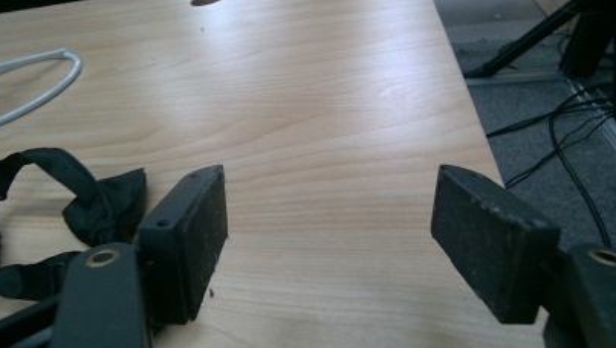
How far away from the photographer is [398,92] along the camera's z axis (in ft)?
0.695

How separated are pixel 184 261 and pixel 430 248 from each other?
0.103m

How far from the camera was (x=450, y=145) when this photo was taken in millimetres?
174

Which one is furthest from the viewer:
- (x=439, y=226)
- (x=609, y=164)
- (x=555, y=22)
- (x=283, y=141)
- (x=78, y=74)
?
(x=555, y=22)

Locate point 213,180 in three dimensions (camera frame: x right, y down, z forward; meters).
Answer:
(-0.026, 0.002, 0.092)

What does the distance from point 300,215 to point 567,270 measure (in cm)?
10.9

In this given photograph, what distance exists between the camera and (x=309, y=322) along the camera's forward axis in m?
0.126

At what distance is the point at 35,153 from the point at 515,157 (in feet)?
3.749

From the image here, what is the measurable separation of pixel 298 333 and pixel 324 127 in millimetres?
117

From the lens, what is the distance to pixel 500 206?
0.246ft

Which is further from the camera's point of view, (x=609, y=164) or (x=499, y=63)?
(x=499, y=63)

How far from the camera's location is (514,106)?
1.159 m

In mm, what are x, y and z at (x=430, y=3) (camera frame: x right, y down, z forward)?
(107, -150, 290)

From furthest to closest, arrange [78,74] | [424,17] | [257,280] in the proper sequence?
1. [78,74]
2. [424,17]
3. [257,280]

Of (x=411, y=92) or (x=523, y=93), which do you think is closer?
(x=411, y=92)

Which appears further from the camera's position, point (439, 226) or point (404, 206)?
point (404, 206)

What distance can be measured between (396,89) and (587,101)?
1223mm

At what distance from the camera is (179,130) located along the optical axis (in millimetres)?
222

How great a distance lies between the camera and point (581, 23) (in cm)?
109.8

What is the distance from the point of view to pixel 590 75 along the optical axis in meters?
1.184

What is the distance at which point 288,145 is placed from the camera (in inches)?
7.67

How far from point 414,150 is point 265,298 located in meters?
0.105

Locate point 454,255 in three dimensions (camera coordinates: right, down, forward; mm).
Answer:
(40, 22, 91)
